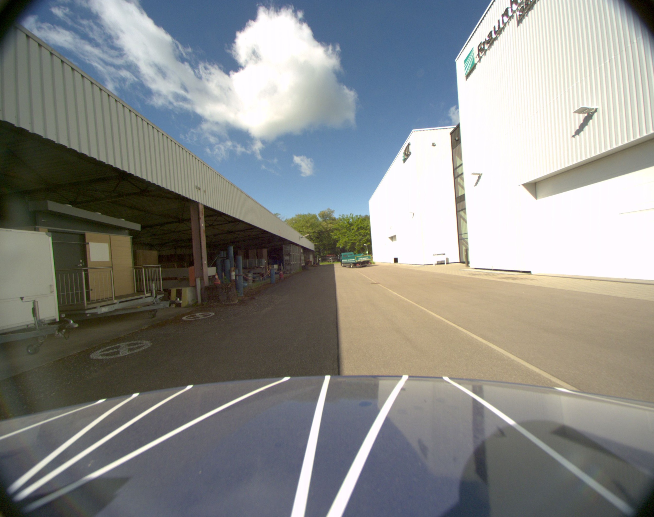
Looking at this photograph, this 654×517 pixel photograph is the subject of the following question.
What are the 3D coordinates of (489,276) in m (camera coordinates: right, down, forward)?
(8.72, 0.85, 12.44)

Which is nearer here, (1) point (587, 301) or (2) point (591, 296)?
(1) point (587, 301)

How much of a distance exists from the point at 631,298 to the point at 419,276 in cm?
1016

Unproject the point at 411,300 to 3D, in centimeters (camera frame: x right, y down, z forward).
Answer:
(311, 149, 860)

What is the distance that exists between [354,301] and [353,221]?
211 feet

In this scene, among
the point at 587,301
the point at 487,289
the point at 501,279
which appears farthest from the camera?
the point at 501,279

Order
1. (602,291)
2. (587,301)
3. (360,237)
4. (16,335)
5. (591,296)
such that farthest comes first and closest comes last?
(360,237)
(602,291)
(591,296)
(587,301)
(16,335)

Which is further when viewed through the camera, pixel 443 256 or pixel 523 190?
pixel 443 256

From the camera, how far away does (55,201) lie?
33.7 feet

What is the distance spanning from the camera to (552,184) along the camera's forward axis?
10317 mm

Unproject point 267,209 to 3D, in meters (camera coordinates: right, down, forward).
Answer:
(-4.67, -3.90, 17.54)

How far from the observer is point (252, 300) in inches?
384

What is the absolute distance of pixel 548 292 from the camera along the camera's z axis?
762cm

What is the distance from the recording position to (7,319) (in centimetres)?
425

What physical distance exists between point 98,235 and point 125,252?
3.06ft

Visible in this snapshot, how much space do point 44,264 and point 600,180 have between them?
1665cm

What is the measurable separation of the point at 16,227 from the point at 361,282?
1419 cm

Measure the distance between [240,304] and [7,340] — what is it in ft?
17.7

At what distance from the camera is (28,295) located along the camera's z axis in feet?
14.9

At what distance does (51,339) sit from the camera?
403 centimetres

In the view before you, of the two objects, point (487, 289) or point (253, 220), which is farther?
point (253, 220)

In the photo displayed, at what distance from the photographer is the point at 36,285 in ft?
15.4

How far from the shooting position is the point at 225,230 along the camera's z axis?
23.3m
